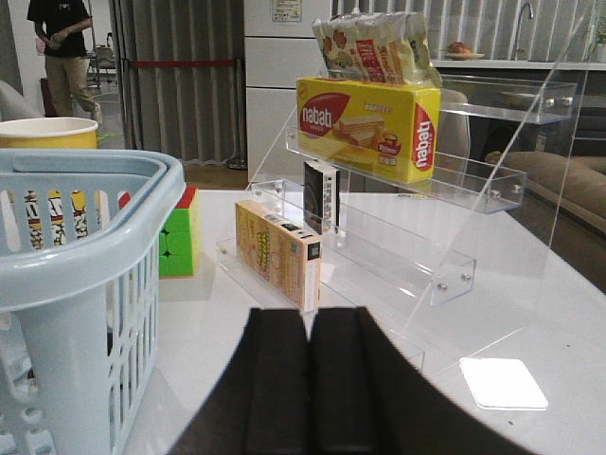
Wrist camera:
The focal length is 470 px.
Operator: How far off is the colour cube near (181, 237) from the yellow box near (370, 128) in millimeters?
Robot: 255 mm
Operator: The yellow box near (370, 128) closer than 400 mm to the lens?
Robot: no
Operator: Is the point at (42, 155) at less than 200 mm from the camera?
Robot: no
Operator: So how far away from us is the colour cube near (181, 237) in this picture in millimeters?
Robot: 556 mm
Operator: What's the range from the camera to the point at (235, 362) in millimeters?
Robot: 92 mm
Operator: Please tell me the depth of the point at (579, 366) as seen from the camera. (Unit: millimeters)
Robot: 434 mm
